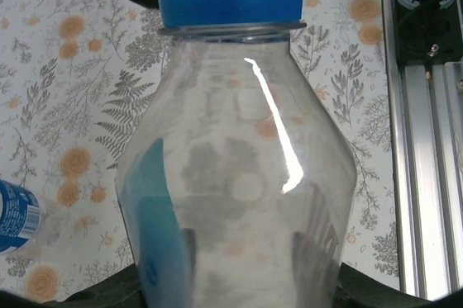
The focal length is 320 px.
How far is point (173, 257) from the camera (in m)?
0.067
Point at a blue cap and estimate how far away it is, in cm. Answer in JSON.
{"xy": [229, 10], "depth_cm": 5.6}
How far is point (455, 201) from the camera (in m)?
0.326
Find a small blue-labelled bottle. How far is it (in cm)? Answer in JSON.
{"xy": [6, 216], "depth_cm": 26.5}
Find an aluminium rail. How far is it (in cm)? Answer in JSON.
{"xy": [442, 162], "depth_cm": 33.9}
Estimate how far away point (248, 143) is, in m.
0.062
